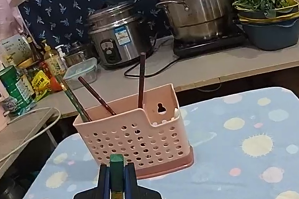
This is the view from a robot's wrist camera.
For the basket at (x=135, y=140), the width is 18.2 centimeters.
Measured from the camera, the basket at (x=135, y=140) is 41.1 centimeters away.
